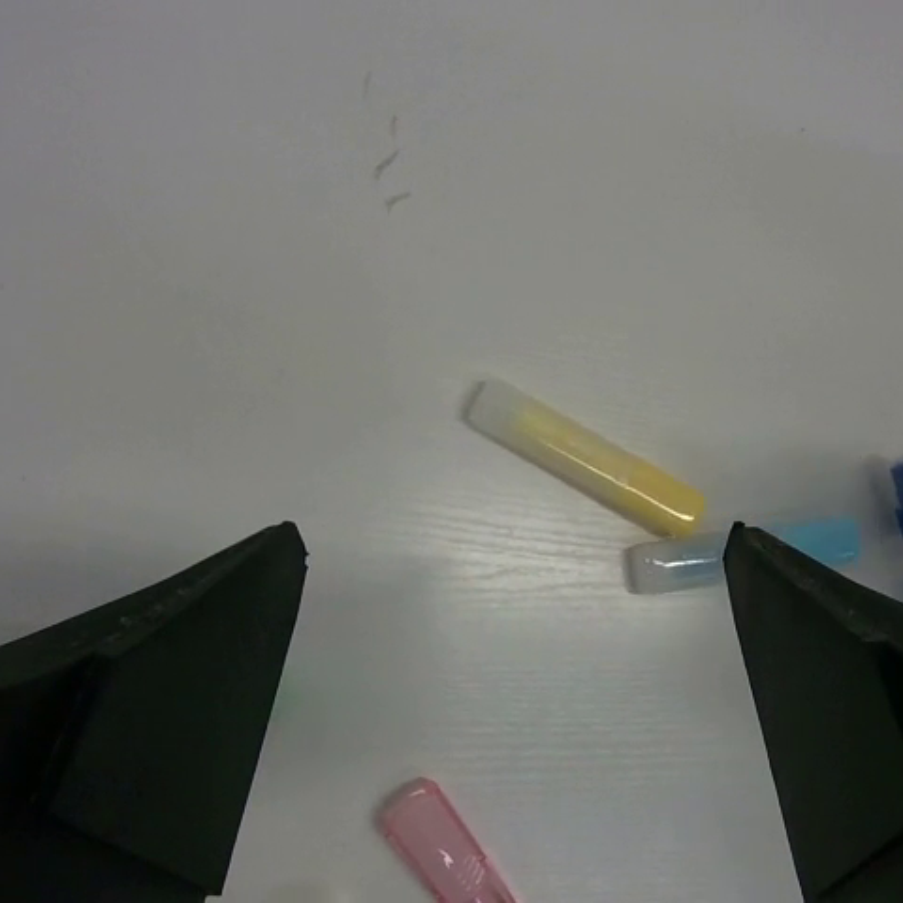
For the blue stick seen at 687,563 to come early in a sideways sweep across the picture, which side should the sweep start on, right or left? right
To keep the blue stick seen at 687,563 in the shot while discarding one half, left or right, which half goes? left
